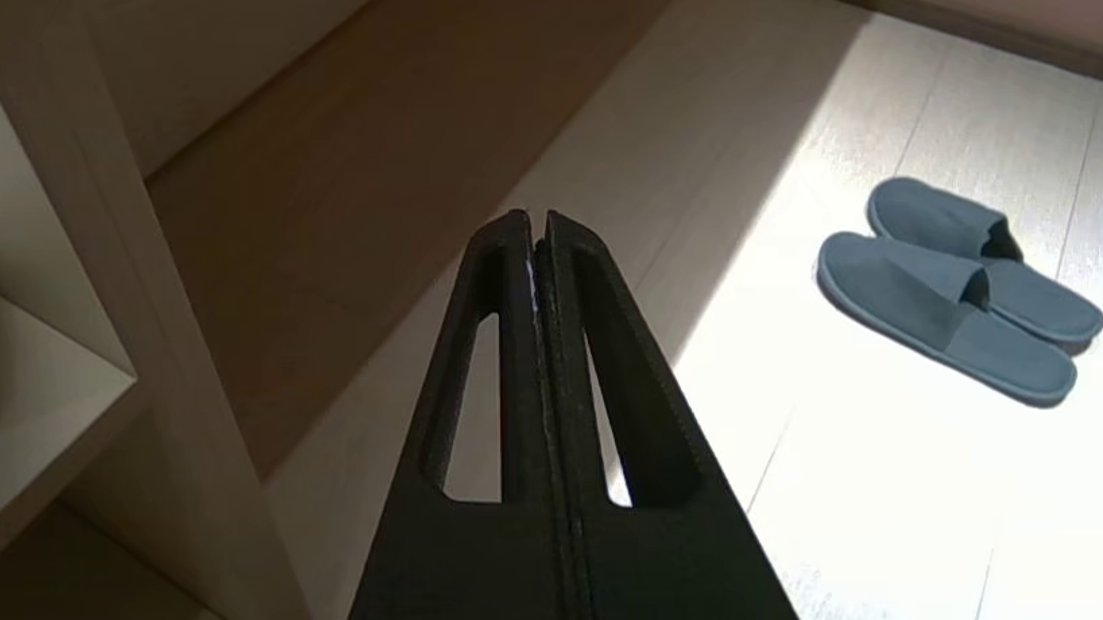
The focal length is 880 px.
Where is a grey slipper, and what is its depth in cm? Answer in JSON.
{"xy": [913, 290], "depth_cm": 90.5}
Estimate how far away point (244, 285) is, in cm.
97.8
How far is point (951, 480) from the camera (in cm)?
81.3
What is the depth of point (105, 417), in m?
0.368
